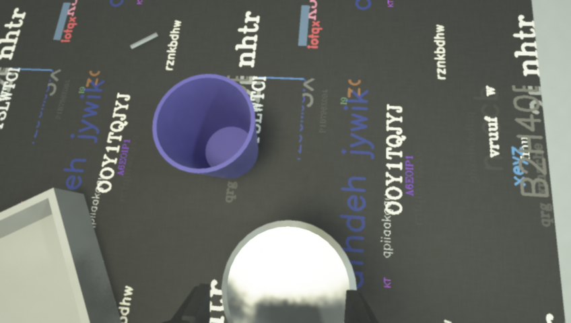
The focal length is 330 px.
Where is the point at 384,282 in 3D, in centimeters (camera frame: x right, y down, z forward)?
(8.3, 10.1, 27.3)

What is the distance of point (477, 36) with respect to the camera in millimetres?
318

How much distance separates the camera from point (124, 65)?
345 millimetres

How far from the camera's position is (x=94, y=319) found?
255mm

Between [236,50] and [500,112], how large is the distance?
0.260 metres

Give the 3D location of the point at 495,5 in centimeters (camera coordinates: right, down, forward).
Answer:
(20.9, -15.6, 32.4)

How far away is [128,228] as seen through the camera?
0.303m

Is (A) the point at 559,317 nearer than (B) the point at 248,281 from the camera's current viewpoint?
No

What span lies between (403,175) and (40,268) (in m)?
0.340

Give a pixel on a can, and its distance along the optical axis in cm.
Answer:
(287,276), 17.6 cm

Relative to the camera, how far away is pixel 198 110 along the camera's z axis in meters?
0.275

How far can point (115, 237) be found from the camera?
302 mm

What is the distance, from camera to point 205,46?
1.122 ft

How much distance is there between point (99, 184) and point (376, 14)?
0.323 meters

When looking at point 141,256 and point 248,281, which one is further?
point 141,256

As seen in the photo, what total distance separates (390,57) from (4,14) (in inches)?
17.11

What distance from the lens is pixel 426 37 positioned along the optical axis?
0.322 m

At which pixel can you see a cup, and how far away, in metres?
(207, 127), 0.300 metres
